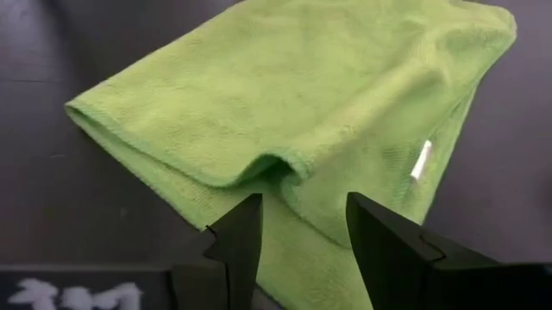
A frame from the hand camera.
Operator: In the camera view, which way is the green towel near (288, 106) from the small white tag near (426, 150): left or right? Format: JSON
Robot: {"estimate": "left"}
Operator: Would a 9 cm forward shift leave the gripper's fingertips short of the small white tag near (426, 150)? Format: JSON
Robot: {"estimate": false}
